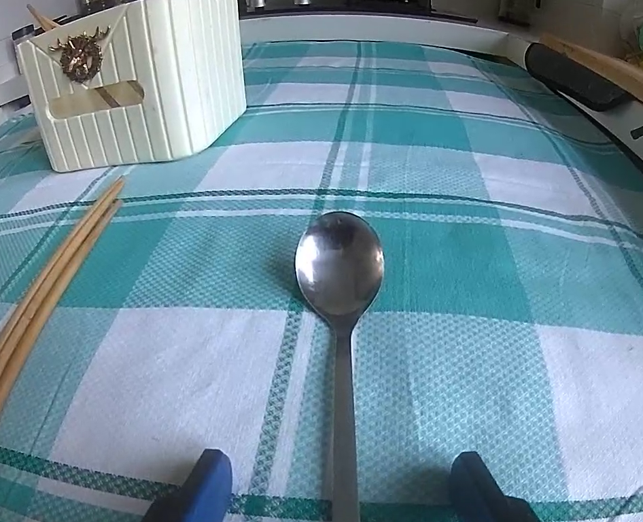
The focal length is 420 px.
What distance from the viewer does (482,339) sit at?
0.150m

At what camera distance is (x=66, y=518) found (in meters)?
0.096

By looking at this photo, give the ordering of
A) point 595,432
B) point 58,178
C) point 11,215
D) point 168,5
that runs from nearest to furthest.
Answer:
1. point 595,432
2. point 168,5
3. point 11,215
4. point 58,178

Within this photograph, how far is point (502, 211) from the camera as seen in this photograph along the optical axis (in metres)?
0.224

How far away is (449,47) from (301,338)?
67.5 centimetres

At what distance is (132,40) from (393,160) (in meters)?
0.195

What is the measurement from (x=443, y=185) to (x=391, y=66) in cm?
34.7

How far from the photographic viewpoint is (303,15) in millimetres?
638

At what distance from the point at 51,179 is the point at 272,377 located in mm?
294

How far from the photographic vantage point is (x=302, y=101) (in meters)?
0.383

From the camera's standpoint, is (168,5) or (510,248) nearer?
(510,248)

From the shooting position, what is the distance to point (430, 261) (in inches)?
7.42

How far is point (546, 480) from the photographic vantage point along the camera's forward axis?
10.3cm

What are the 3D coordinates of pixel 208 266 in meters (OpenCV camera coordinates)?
(-0.052, 0.002, 0.190)

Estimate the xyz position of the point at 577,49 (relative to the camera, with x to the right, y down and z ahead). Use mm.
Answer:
(310, -288, 408)

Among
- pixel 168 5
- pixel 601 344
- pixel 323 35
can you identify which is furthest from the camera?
pixel 323 35

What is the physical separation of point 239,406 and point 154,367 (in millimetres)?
39

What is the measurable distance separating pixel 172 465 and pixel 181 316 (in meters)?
0.066

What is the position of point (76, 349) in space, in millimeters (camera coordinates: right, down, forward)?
(-105, 32, 154)

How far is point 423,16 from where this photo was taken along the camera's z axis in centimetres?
67.5

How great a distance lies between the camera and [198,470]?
0.089 metres

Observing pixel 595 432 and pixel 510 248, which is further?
pixel 510 248

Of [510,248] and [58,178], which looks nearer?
[510,248]
